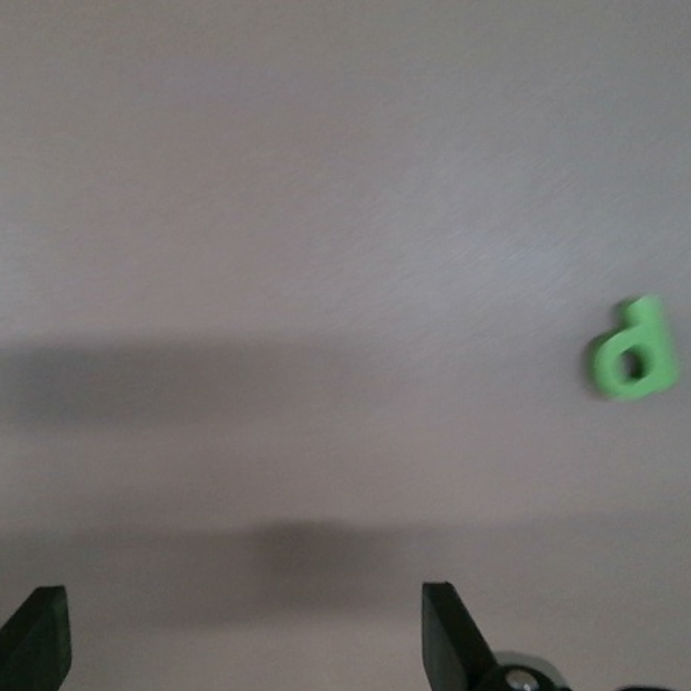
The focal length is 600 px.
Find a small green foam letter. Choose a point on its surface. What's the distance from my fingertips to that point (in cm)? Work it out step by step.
Where the fingertips would meet: pixel (246, 594), depth ~ 16.4 cm
Small green foam letter: pixel (632, 361), depth ~ 20.8 cm
Forward = object depth - fingertip depth = 20.8 - 16.4 = 4.4 cm
Right of the fingertips ~ 13.2 cm
Down from the fingertips ~ -6.5 cm
Straight-line distance = sqrt(forward**2 + right**2 + down**2) = sqrt(4.4**2 + 13.2**2 + (-6.5)**2) = 15.4 cm
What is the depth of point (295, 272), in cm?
21.0
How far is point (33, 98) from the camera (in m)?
0.207
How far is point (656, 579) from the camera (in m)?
0.217
